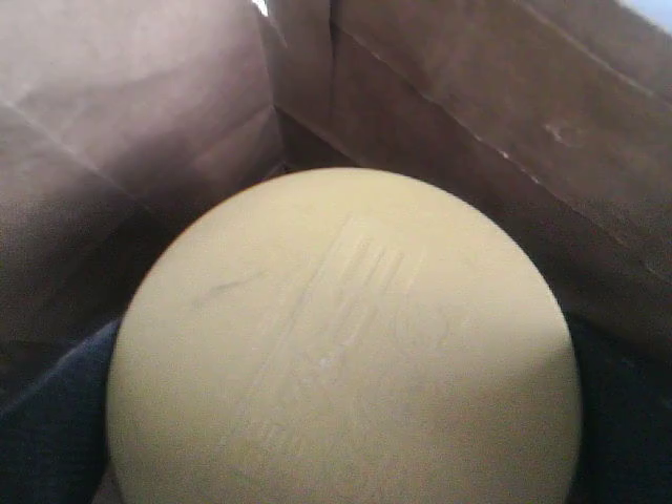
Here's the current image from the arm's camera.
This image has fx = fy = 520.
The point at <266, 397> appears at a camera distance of 78 mm.
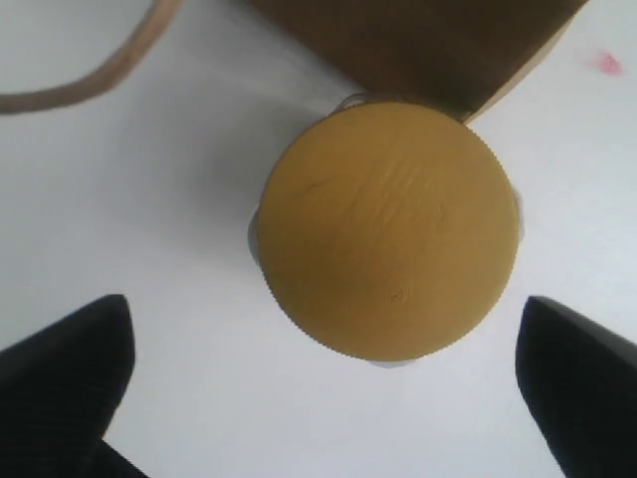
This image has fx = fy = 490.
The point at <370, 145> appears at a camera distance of 169 mm.
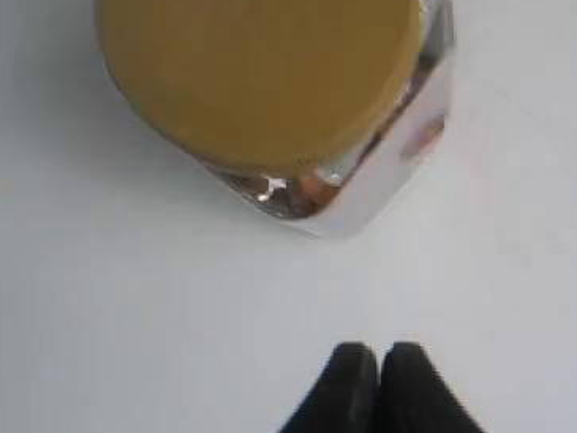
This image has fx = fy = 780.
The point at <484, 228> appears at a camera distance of 367 mm.
